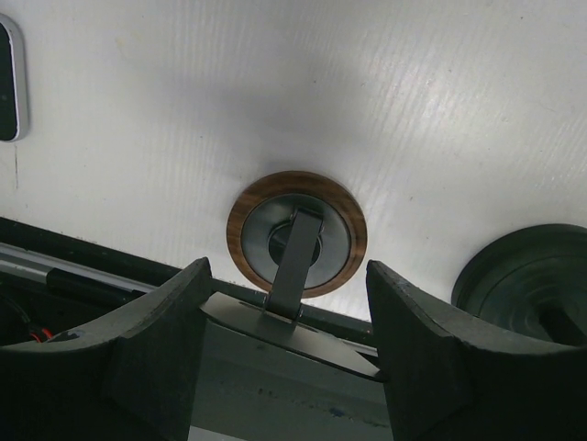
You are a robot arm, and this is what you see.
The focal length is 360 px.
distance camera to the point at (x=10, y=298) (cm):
27.0
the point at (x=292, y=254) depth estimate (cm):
19.2
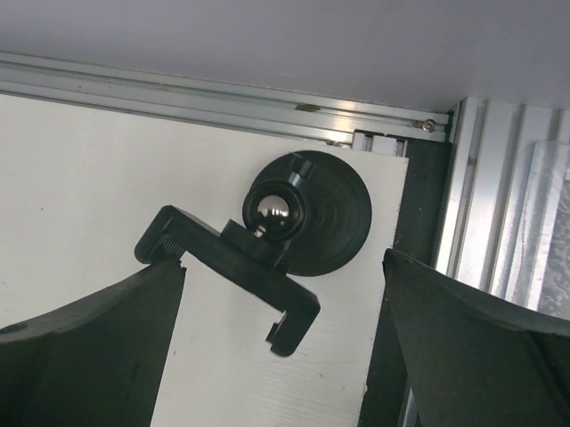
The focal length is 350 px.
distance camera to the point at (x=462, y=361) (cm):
8.3
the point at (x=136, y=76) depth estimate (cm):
34.0
